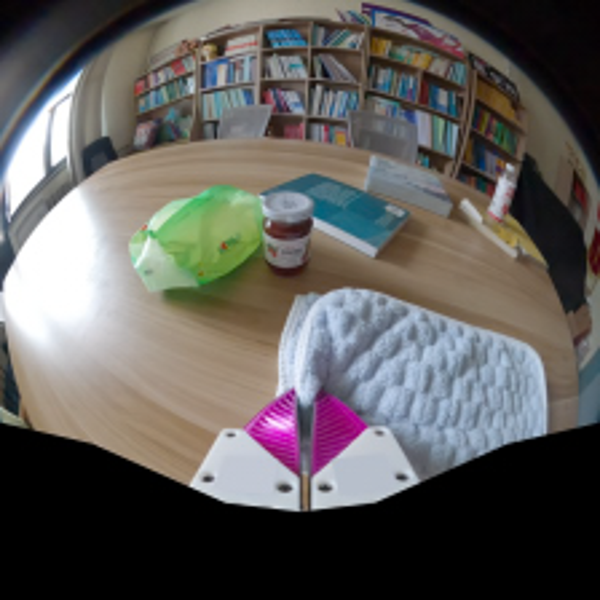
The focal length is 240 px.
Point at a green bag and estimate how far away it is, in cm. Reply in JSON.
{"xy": [191, 242], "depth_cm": 25.2}
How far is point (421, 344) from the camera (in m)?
0.195
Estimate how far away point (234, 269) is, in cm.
29.9
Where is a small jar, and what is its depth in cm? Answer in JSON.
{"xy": [287, 215], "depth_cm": 23.1}
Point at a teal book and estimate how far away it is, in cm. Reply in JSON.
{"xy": [360, 220], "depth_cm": 35.6}
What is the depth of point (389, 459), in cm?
7.3
